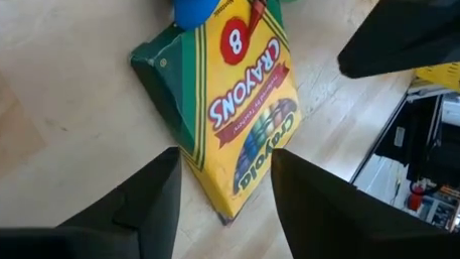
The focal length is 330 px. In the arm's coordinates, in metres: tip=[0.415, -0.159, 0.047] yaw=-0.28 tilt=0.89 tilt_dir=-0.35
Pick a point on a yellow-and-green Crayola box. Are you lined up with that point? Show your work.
Yellow-and-green Crayola box: at (215, 72)
Going straight down, the gripper lands at: (182, 141)
Gap right in the image ≈ 0.016 m
Gap up in the image ≈ 0.024 m
Image right, in the arm's axes = (cos(yaw), sin(yaw)) = (cos(-0.28), sin(-0.28)) = (0.961, -0.276)
Image up, in the arm's axes = (-sin(yaw), cos(yaw)) = (0.276, 0.961)
Move = gap right * image right + gap up * image up = 0.016 * (0.961, -0.276) + 0.024 * (0.276, 0.961) = (0.022, 0.019) m
Goal = tip + move = (0.415, -0.159) + (0.022, 0.019) = (0.437, -0.140) m
Distance to move = sqrt(0.022^2 + 0.019^2) = 0.029 m
Lined up (within 0.02 m)? 0.029 >= 0.02, so no
